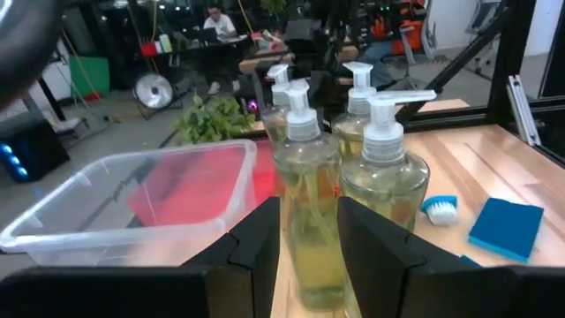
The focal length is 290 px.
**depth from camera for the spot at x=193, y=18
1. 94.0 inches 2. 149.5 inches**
2.

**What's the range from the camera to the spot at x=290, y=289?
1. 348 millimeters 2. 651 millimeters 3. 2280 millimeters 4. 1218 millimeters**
1.

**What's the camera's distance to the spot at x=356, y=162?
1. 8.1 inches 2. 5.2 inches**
1.

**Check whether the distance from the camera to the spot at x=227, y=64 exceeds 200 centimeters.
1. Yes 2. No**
1.

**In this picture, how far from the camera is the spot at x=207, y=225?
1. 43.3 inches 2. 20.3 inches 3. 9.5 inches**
3.

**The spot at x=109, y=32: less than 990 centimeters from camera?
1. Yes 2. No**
1.

